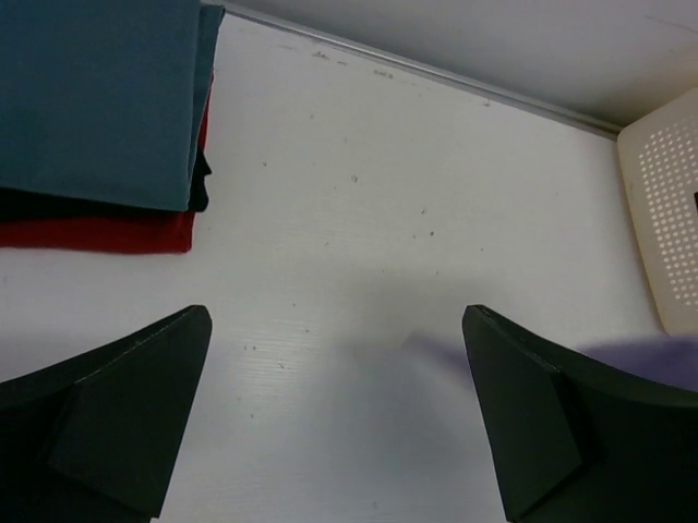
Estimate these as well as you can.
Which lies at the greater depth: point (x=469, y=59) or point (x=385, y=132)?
point (x=469, y=59)
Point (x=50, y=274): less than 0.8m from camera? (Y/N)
Y
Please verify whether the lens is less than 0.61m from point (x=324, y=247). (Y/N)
Y
